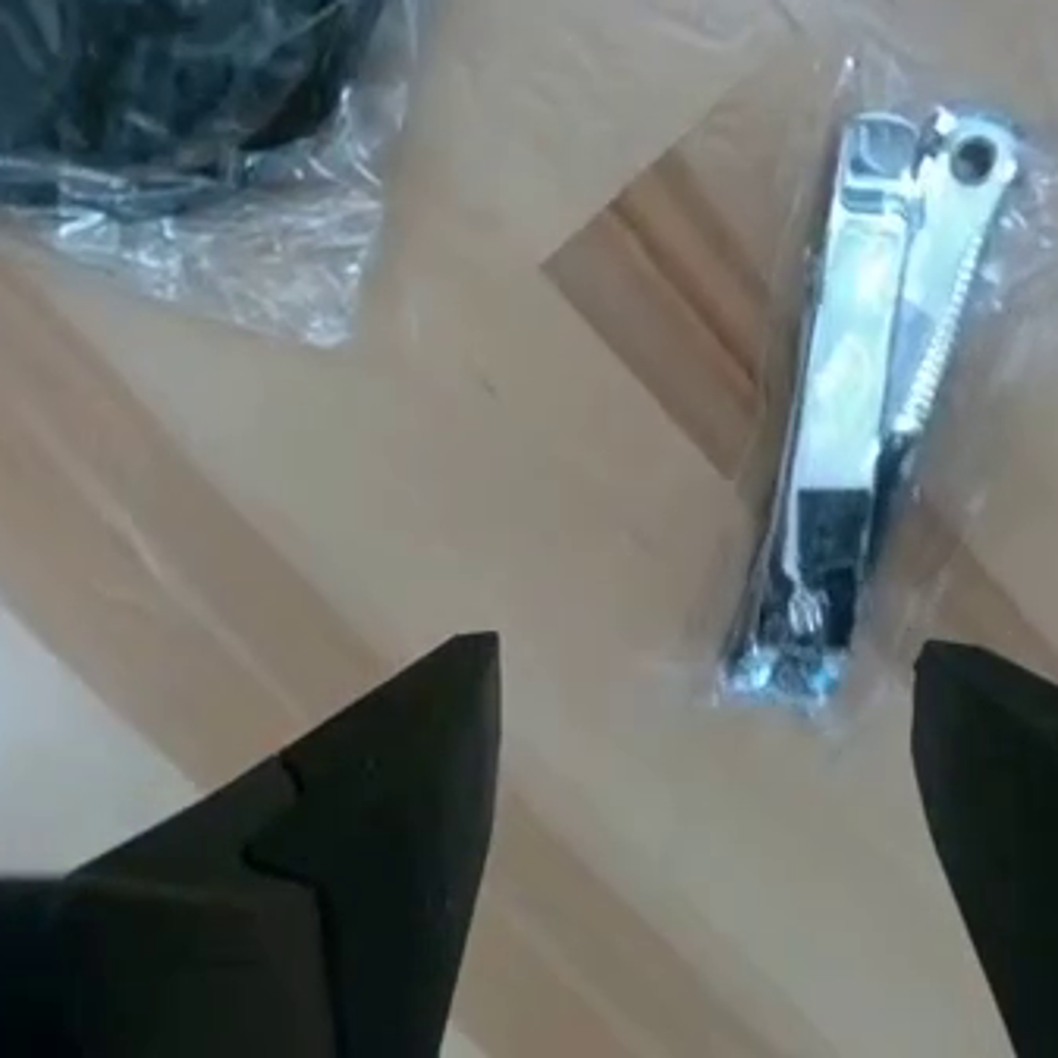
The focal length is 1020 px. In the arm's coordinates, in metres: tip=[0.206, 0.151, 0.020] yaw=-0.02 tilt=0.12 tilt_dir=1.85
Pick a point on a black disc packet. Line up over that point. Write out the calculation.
Black disc packet: pixel (17, 70)
Where the gripper would land: (697, 578)
Error right in the image: about -0.082 m
Error up in the image: about 0.064 m
Image right, in the arm's axes = (cos(yaw), sin(yaw)) = (cos(-0.02), sin(-0.02)) = (1.000, -0.020)
Image up, in the arm's axes = (-sin(yaw), cos(yaw)) = (0.020, 1.000)
Move = error right * image right + error up * image up = -0.082 * (1.000, -0.020) + 0.064 * (0.020, 1.000) = (-0.081, 0.066) m
Goal = tip + move = (0.206, 0.151) + (-0.081, 0.066) = (0.125, 0.217) m
Length of the move = sqrt((-0.081)^2 + 0.066^2) = 0.104 m
Lined up already (within 0.02 m)? 0.104 >= 0.02, so no
